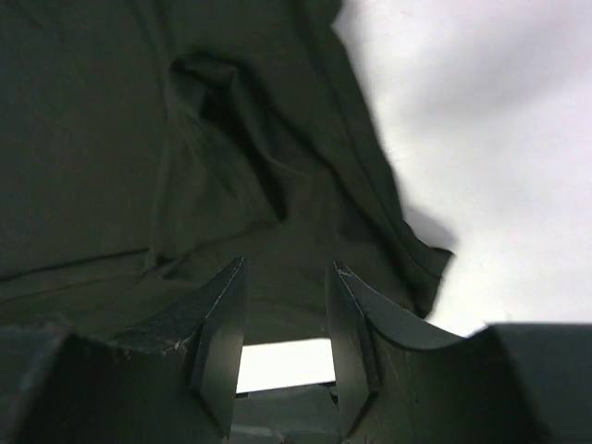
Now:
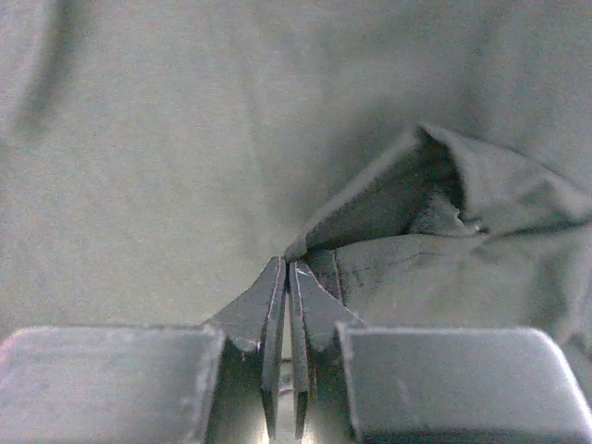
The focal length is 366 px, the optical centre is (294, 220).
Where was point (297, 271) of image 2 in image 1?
on the gripper
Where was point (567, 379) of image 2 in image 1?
on the gripper
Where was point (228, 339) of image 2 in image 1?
on the gripper
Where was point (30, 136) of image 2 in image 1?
out of view
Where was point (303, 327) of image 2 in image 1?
on the gripper
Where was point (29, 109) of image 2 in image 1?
out of view
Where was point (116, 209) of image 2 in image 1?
out of view
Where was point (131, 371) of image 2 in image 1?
on the gripper
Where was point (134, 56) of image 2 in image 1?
out of view
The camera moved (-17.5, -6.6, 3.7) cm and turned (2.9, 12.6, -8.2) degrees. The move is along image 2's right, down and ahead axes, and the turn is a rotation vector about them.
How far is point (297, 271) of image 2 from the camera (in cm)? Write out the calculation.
Same point in image 1: it moves with the camera, so can't triangulate
Depth: about 12.4 cm
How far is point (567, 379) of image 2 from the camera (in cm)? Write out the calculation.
Same point in image 1: it moves with the camera, so can't triangulate
Depth: about 3.1 cm
